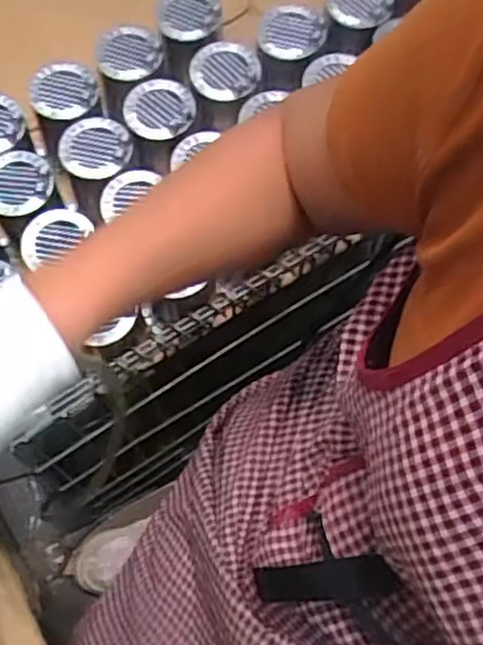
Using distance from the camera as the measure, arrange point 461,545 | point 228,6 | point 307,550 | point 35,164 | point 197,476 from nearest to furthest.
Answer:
point 461,545 → point 307,550 → point 197,476 → point 35,164 → point 228,6

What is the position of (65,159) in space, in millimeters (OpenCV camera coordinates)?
(-210, -194, 811)

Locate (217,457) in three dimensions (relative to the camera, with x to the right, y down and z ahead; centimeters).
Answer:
(-2.0, 11.1, 55.7)

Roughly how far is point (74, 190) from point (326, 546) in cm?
62.5

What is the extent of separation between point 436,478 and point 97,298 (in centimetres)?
18.2

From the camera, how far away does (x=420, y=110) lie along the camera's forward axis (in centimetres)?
26.9

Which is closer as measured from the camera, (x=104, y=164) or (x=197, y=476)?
(x=197, y=476)

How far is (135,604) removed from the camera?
0.569 m

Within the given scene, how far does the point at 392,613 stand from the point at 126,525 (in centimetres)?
68.1

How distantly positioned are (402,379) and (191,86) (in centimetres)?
63.5

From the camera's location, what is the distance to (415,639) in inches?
15.90

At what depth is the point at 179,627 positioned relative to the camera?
21.20 inches

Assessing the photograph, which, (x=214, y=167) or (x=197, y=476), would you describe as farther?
(x=197, y=476)

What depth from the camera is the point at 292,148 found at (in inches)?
15.48

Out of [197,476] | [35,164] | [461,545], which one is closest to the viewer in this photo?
[461,545]

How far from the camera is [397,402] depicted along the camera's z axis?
1.032 ft

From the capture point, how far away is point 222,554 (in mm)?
498

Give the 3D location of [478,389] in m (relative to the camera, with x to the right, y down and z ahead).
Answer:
(0.091, 0.026, 0.268)

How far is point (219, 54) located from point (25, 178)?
0.283m

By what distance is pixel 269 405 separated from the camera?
554mm

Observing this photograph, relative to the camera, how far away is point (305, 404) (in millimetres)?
528

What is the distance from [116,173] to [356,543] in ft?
1.771

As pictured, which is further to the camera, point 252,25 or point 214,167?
point 252,25
